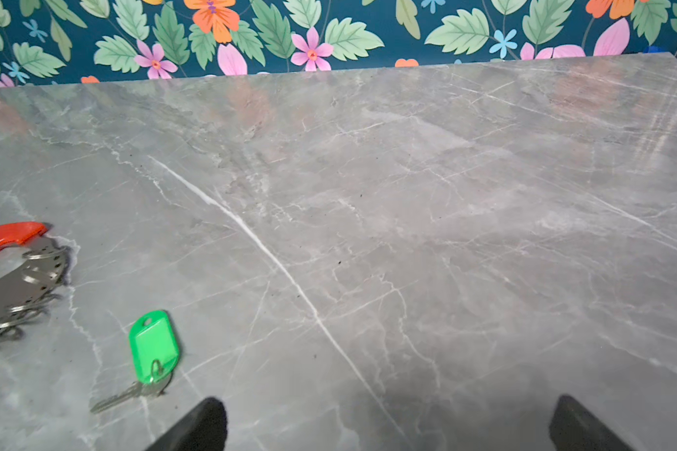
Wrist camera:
Edge to edge, how wide is the green key tag at (155, 353)?
[1] 10.6 cm [2] 2.6 cm [3] 21.3 cm [4] 5.2 cm
2

Say the depth of the green key tag at (155, 353).
[1] 18.6 cm [2] 4.3 cm [3] 9.0 cm
1

